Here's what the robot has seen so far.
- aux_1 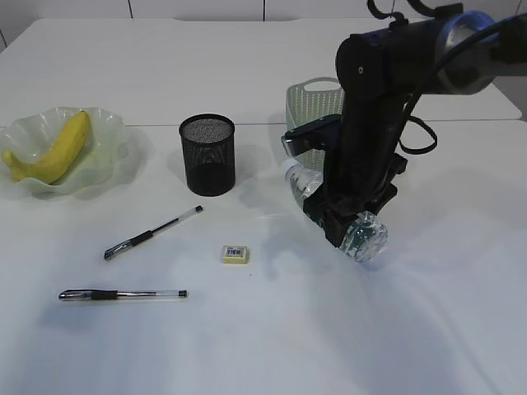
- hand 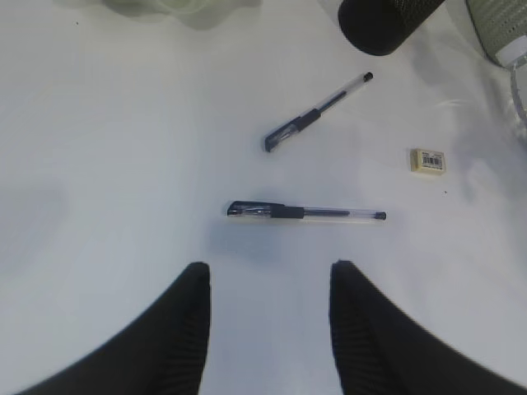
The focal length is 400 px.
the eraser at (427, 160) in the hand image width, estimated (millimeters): 24
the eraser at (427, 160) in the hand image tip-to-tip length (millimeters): 35
